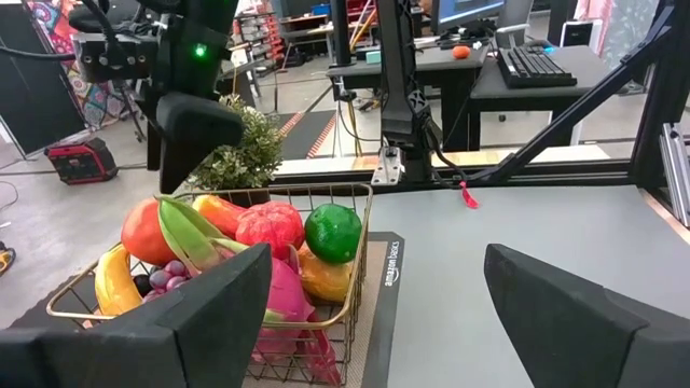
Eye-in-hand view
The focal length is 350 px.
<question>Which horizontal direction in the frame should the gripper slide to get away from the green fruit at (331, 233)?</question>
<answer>Right</answer>
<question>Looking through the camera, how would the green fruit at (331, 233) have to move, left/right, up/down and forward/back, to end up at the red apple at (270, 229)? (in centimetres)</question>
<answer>Left by 6.3 centimeters, up by 0.7 centimeters, back by 2.2 centimeters</answer>
